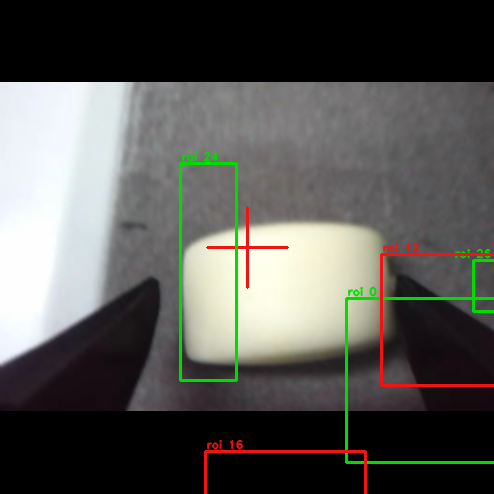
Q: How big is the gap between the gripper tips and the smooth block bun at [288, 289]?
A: about 1.5 cm
